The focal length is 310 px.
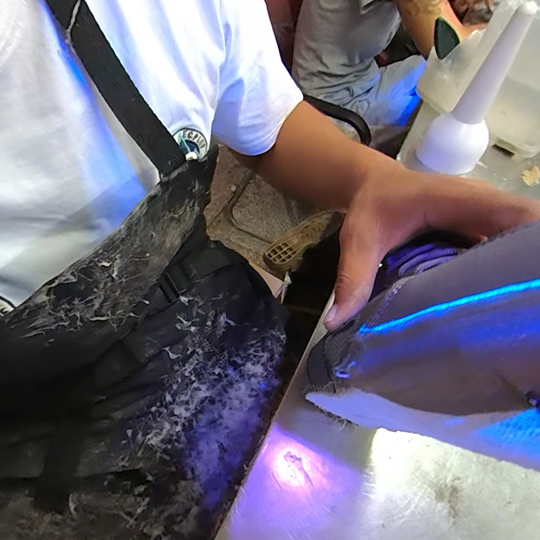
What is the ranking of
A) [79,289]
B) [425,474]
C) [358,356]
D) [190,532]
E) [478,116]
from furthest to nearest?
[478,116] → [190,532] → [425,474] → [79,289] → [358,356]

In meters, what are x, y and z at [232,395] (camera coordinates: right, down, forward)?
(-0.046, 0.157, 0.386)

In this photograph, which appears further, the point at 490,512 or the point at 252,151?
the point at 252,151

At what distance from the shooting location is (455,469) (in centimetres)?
25.2

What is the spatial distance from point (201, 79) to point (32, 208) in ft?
0.487

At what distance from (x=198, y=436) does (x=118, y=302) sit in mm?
233

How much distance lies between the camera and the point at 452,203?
0.155m

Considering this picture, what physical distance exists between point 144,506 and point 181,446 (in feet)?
0.202

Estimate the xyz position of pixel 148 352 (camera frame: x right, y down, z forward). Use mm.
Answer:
(-123, 83, 313)

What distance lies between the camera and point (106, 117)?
194 millimetres

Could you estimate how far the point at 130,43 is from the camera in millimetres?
180

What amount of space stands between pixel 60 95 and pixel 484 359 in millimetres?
220

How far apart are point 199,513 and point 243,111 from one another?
0.404 metres

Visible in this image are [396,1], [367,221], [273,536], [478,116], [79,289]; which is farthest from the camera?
[396,1]

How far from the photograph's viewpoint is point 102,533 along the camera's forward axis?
0.961 ft

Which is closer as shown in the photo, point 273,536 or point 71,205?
point 71,205

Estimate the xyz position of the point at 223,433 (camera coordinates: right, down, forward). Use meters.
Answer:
(-0.056, 0.198, 0.374)

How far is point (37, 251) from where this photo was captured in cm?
20.4

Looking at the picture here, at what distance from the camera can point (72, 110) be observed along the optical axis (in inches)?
6.79

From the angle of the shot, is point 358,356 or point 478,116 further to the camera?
point 478,116

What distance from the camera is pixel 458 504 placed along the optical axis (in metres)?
0.240

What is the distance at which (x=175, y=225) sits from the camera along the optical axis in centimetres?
24.0

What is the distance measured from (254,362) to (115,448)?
0.177m
